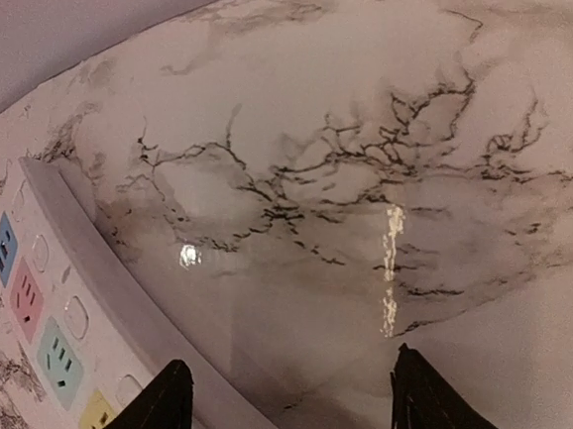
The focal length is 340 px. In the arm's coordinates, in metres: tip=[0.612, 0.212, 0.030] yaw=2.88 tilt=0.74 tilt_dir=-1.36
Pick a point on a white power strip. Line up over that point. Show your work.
White power strip: pixel (95, 337)
Where the gripper would land: (307, 362)
Gap right in the image: about -0.076 m
Gap up in the image: about 0.005 m
Image right, in the arm's axes = (cos(yaw), sin(yaw)) = (cos(2.88), sin(2.88)) = (-0.966, 0.259)
Image up, in the arm's axes = (-sin(yaw), cos(yaw)) = (-0.259, -0.966)
Move = gap right * image right + gap up * image up = -0.076 * (-0.966, 0.259) + 0.005 * (-0.259, -0.966) = (0.072, -0.025) m
Goal = tip + move = (0.612, 0.212) + (0.072, -0.025) = (0.684, 0.187) m
Distance to move = sqrt(0.072^2 + (-0.025)^2) = 0.076 m
Already lined up (within 0.02 m)? 0.076 >= 0.02, so no
